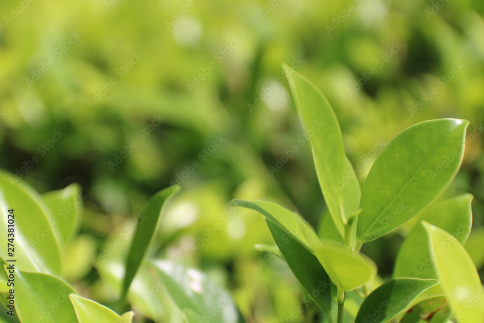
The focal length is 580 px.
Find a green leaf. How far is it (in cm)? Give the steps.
Pixel: (322, 140)
Opposite edges: (290, 67), (343, 233)
Size in pixels = sqrt((343 - 290)**2 + (233 - 67)**2) = 174 px
Real size ~ 5.0 cm
Depth = focal length * real size / size in pixels = 580 * 5.0 / 174 = 16.7 cm
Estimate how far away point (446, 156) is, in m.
0.16
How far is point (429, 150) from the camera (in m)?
0.16
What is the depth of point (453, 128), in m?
0.16
